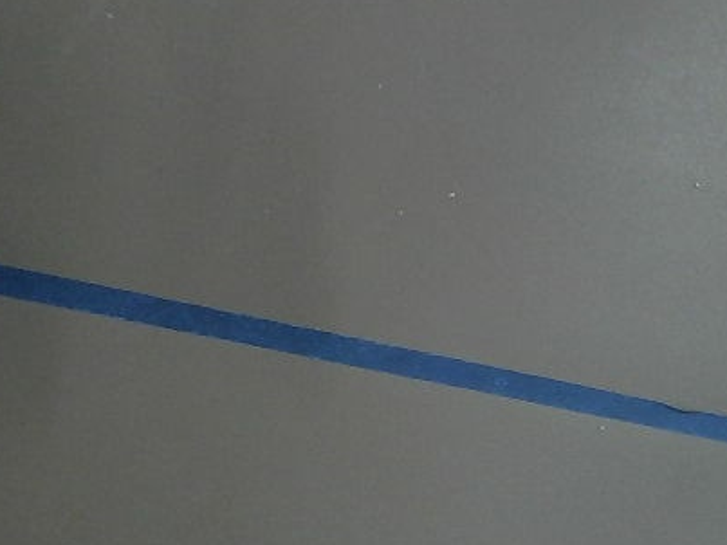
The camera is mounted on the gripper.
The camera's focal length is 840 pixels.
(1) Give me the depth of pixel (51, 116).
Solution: The camera is 29.7 centimeters from pixel (51, 116).
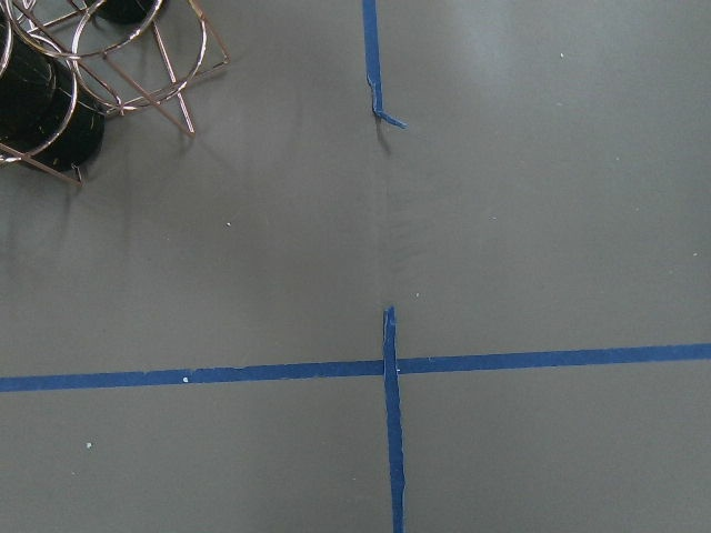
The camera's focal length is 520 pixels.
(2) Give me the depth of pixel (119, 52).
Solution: The camera is 38.5 centimeters from pixel (119, 52).
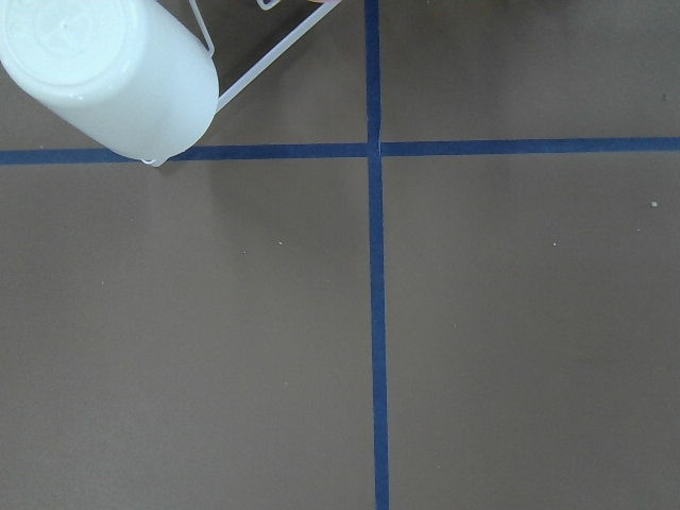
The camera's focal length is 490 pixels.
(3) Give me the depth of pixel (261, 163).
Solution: The camera is 34.2 centimeters from pixel (261, 163).
